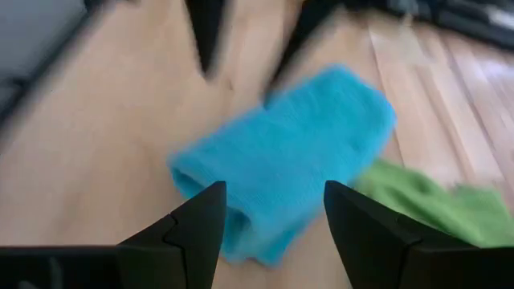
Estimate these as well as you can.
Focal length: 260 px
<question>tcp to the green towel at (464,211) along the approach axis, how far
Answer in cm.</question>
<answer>7.6 cm</answer>
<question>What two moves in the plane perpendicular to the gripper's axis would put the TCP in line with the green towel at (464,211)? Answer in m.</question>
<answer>0.155 m right, 0.064 m down</answer>
